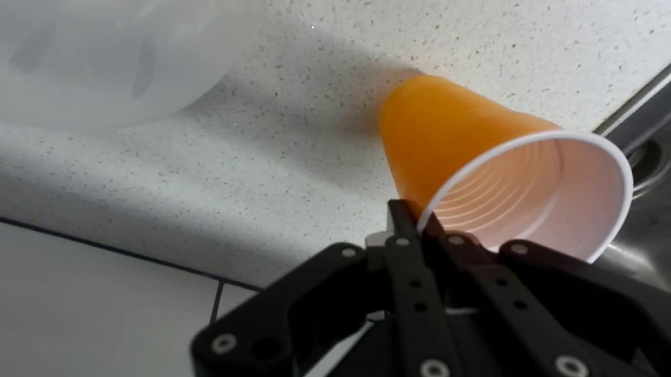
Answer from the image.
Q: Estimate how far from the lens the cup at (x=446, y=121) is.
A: The cup at (x=446, y=121) sits about 177 mm away.
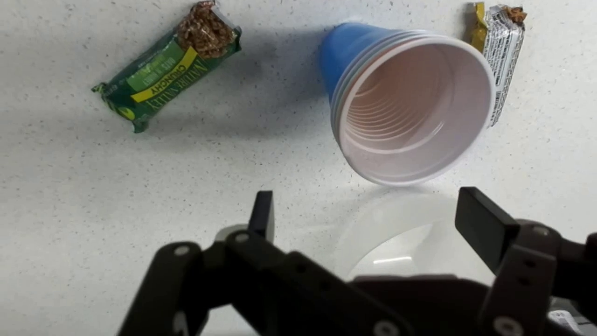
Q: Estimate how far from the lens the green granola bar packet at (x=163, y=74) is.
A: The green granola bar packet at (x=163, y=74) sits about 269 mm away.
